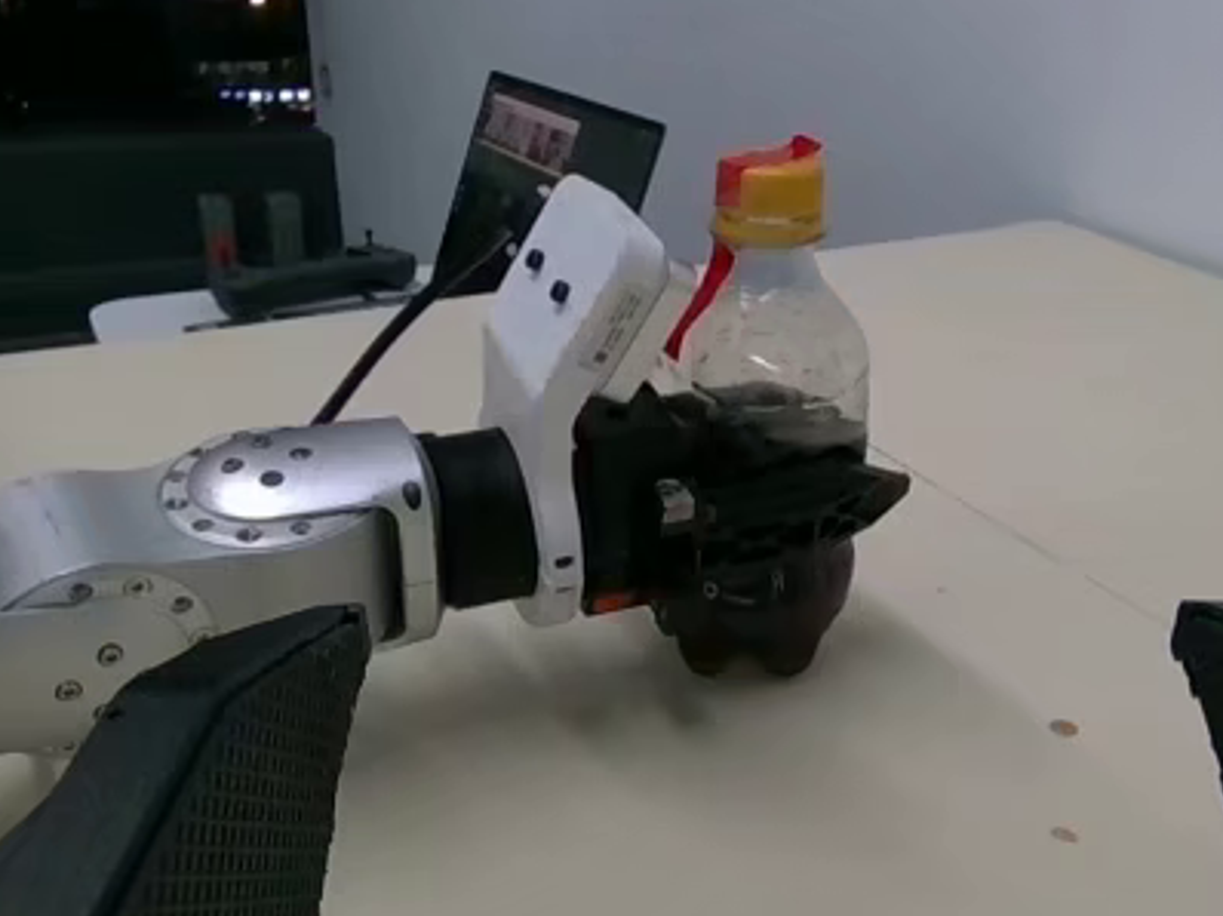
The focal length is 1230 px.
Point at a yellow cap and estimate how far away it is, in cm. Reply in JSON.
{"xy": [766, 189], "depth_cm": 35.9}
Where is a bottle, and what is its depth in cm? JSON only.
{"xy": [772, 355], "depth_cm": 37.0}
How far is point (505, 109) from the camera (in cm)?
100.9
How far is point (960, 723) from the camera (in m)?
0.367
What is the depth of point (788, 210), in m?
0.364
